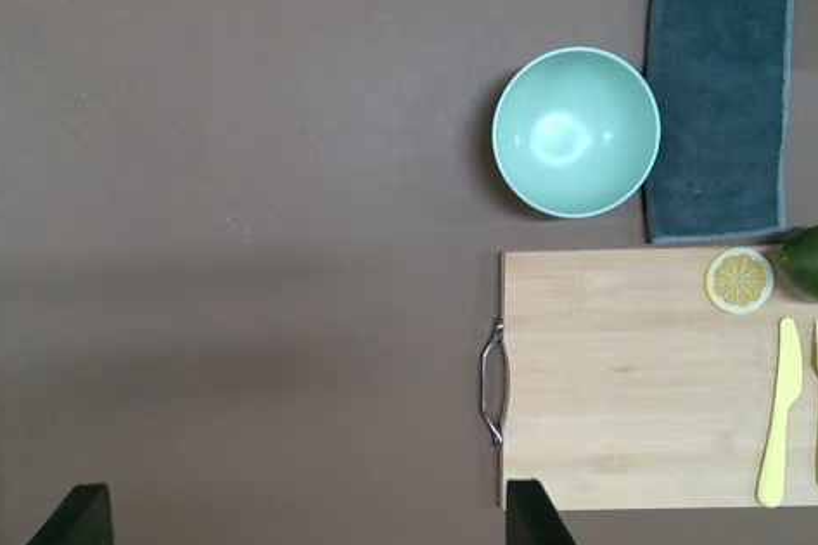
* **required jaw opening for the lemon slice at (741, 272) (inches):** 2.3
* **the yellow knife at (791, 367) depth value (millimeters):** 587
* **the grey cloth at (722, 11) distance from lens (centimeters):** 56.3
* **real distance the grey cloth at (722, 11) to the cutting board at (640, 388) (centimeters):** 33.2
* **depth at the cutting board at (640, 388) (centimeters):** 59.2
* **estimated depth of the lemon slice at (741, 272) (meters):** 0.577
